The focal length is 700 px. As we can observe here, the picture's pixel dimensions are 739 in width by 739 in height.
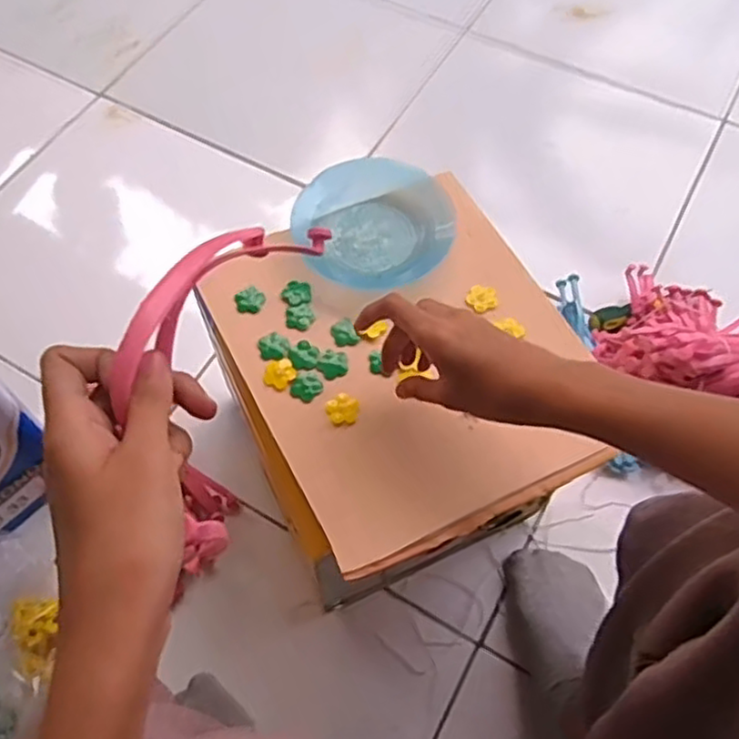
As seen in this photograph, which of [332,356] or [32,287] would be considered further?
[32,287]

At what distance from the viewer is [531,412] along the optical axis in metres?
0.393

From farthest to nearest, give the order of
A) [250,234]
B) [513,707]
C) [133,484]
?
[513,707]
[250,234]
[133,484]

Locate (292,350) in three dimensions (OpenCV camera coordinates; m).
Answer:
(-0.058, -0.014, 0.523)

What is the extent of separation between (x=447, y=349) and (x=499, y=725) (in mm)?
399

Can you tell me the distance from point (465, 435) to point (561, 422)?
116 mm

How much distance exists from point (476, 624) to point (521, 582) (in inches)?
2.29

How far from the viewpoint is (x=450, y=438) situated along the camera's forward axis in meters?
0.491

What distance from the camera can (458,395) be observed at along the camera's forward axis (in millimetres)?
419

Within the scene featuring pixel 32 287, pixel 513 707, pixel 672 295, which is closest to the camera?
pixel 513 707

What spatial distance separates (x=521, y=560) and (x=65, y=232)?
700mm

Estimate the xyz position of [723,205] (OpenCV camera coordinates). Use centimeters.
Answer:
(52.0, -24.3, 105.5)

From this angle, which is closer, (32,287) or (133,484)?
(133,484)

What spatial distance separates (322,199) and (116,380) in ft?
1.125

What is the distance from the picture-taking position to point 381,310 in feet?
1.448

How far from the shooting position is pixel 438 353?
41.6cm

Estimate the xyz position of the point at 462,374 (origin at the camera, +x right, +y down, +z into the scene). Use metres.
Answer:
(0.054, 0.003, 0.412)

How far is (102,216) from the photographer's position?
0.930 metres

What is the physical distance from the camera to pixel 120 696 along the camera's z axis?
0.215 m

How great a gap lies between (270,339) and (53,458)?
0.945 ft

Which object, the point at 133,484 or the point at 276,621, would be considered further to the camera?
the point at 276,621

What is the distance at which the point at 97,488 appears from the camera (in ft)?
0.771

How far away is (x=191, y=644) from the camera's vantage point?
0.642 meters
